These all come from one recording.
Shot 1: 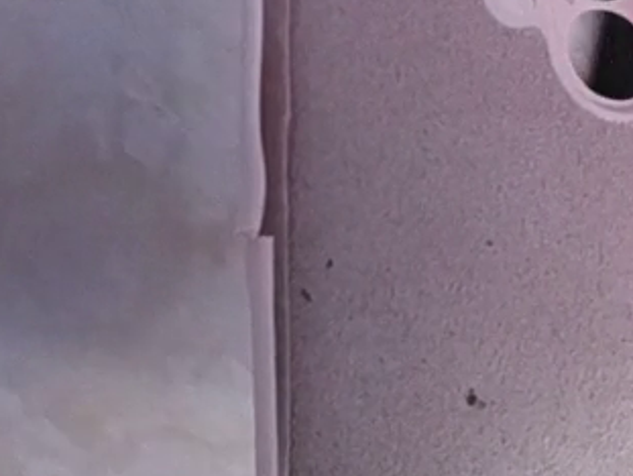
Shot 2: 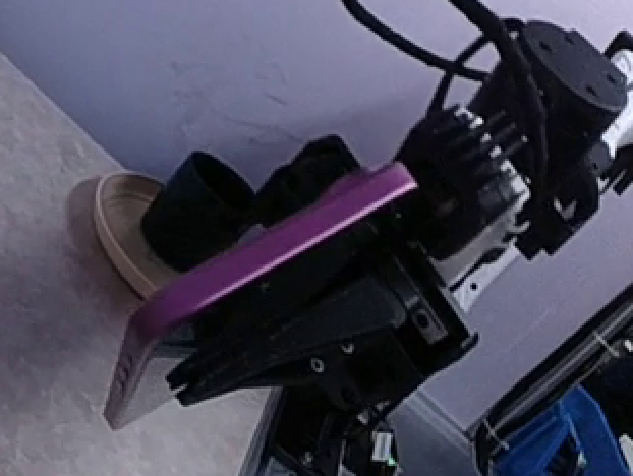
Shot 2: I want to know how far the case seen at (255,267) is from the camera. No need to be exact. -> 17 centimetres
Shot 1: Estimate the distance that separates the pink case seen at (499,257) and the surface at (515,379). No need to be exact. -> 2 centimetres
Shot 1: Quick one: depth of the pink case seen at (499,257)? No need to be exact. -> 10 centimetres
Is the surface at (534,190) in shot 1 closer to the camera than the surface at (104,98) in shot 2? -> Yes
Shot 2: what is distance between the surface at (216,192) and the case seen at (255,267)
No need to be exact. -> 53 centimetres
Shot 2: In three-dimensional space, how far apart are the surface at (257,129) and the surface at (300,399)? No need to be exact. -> 32 centimetres
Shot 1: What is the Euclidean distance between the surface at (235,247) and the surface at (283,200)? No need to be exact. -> 9 centimetres
